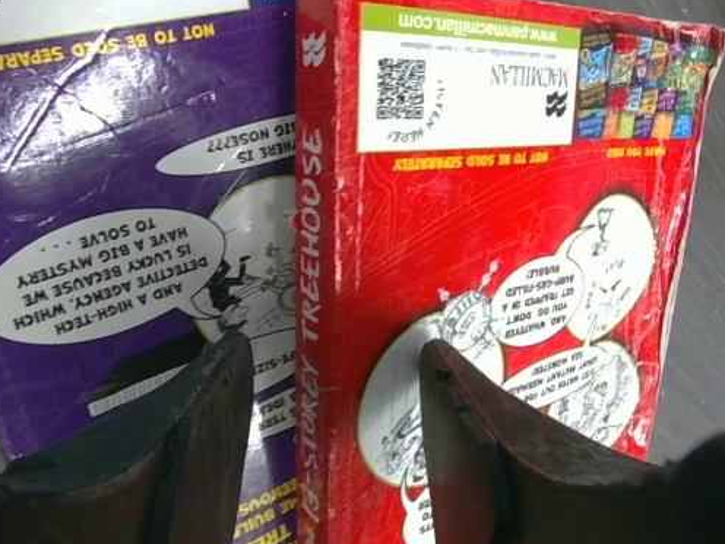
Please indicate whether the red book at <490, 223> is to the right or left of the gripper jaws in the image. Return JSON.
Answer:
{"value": "right"}
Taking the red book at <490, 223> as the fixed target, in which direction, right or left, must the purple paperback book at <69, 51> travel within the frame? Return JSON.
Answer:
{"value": "right"}
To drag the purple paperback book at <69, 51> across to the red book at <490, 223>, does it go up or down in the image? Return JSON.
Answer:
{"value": "down"}
